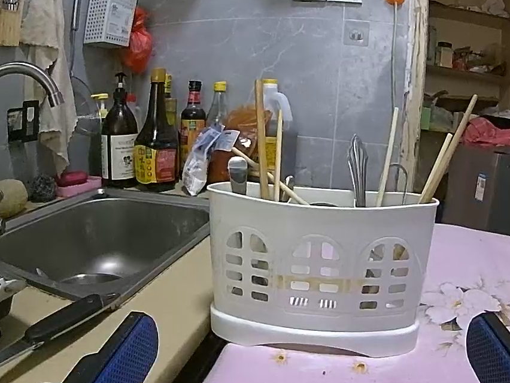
If the goal is to get the tap nearer the photo's vertical midline, should I tap its right or left side? left
Hooking the tap and towing it leftward across the picture would take it which way, away from the centre or toward the centre? away from the centre
